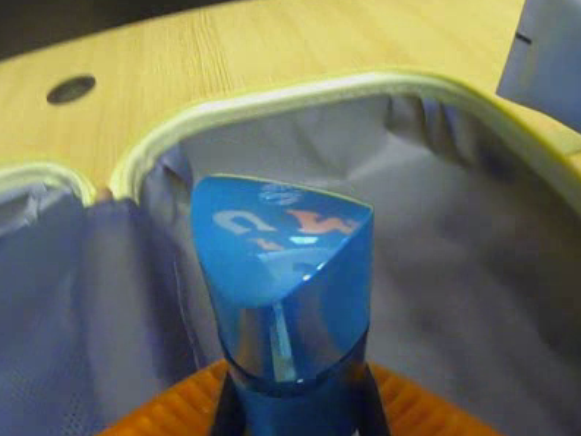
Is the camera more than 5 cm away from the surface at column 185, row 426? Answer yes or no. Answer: Yes
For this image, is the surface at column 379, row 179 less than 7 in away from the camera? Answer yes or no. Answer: No
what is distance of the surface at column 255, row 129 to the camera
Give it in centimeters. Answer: 29.2 cm
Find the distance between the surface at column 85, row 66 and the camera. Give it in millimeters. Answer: 510 mm
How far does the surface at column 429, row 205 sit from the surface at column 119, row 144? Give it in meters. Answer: 0.279 m
